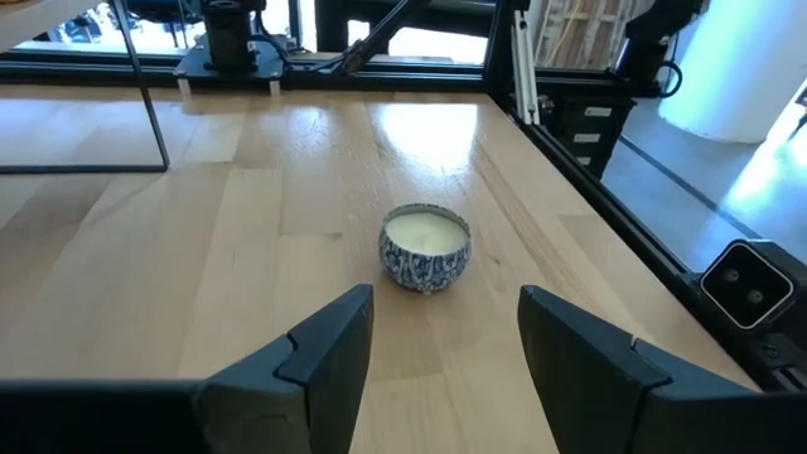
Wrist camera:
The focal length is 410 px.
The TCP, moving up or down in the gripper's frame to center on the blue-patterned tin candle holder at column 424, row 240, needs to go 4 cm down.
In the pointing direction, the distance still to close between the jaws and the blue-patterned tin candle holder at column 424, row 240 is 16 cm.
